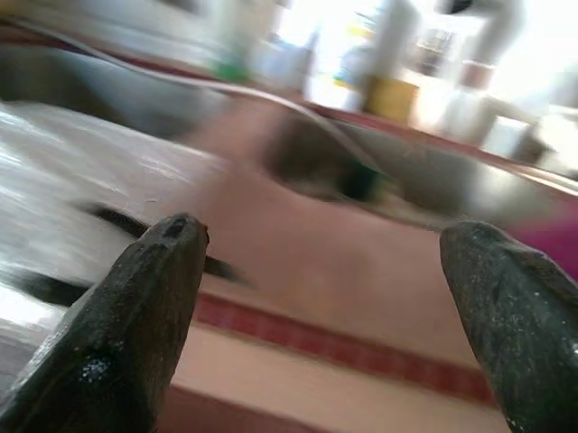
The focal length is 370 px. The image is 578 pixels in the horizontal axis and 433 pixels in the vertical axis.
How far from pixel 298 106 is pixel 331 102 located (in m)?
0.062

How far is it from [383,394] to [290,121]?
1.496 feet

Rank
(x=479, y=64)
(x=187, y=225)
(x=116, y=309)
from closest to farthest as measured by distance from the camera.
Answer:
(x=116, y=309)
(x=187, y=225)
(x=479, y=64)

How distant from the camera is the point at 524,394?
67 mm

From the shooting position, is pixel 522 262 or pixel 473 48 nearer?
pixel 522 262

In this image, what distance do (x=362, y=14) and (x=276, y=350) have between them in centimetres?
56.0

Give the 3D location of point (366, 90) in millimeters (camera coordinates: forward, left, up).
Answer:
(629, -138, 213)

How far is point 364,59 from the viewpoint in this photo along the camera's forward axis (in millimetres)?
607

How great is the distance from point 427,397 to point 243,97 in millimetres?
561

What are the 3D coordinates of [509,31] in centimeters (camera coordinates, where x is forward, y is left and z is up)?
(55.5, -34.5, 28.1)

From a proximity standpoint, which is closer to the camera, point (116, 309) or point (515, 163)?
point (116, 309)

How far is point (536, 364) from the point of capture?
0.212 feet

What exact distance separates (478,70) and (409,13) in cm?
14.4

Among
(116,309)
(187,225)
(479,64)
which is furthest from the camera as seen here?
(479,64)

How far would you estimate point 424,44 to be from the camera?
0.604 m

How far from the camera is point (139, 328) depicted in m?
0.061

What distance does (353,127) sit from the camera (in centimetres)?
63.8

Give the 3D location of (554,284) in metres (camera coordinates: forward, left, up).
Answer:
(0.066, -0.049, -0.013)

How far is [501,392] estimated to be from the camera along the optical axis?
7.3 centimetres

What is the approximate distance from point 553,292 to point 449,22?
25.36 inches

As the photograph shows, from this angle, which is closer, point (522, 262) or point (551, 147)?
point (522, 262)

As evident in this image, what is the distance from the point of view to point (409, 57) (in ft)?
1.983

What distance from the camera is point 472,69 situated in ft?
1.911
